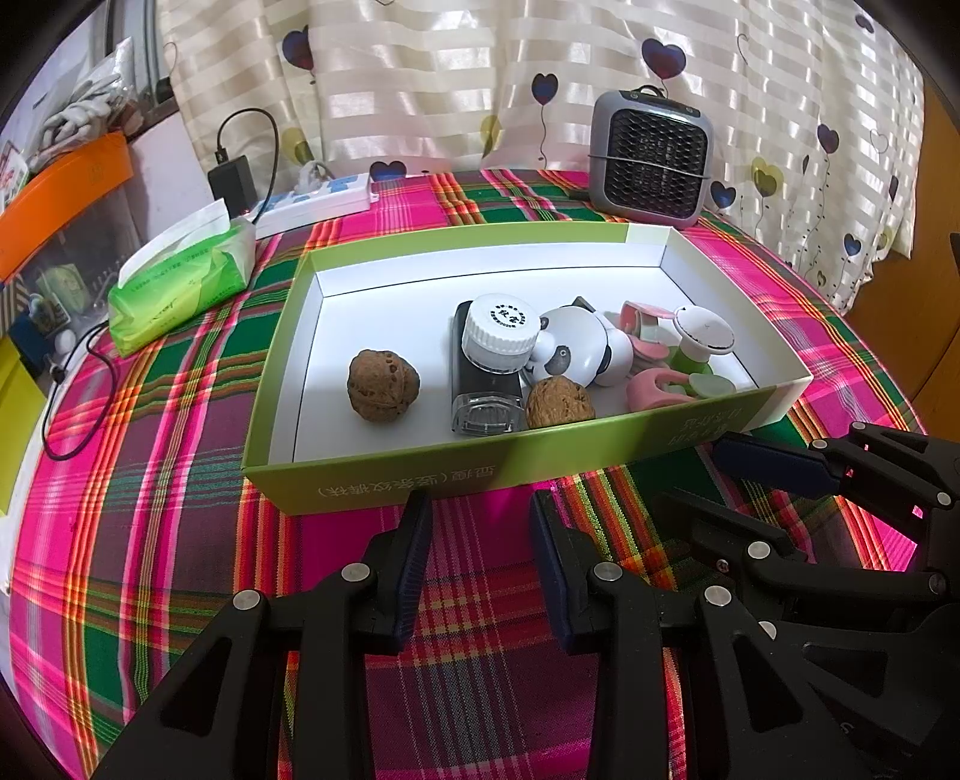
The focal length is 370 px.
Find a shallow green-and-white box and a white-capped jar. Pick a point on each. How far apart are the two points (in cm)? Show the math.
Shallow green-and-white box: at (420, 474), depth ≈ 11.3 cm
White-capped jar: at (498, 333), depth ≈ 12.4 cm
Difference in the image plane ≈ 5.2 cm
Depth difference = 12.4 - 11.3 = 1.1 cm
Total distance = √(difference in the image plane² + depth difference²) = √(5.2² + 1.1²) = 5.3 cm
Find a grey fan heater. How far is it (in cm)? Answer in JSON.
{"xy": [651, 159], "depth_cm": 25.2}
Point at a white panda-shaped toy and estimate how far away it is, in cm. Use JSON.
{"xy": [576, 351], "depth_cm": 14.2}
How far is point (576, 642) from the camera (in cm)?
6.5
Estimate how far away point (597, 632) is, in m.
0.064
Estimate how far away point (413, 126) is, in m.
0.341
